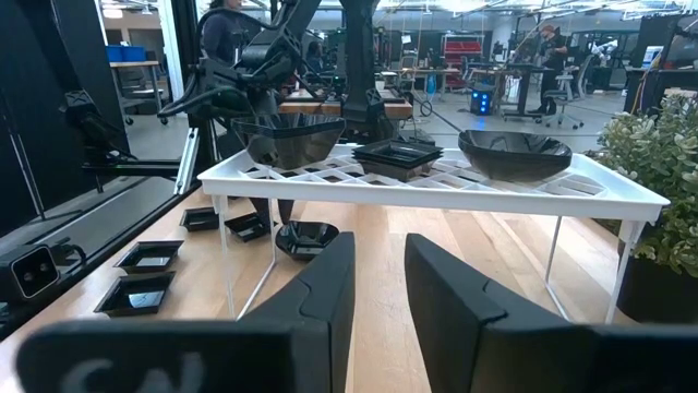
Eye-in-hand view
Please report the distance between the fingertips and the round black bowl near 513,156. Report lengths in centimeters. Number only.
21.9

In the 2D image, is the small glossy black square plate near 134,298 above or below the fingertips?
below

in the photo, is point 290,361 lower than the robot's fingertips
yes

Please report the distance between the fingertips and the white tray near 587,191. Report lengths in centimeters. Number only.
25.3

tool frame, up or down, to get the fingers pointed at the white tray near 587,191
down

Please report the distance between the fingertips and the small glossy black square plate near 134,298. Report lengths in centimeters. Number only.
36.0

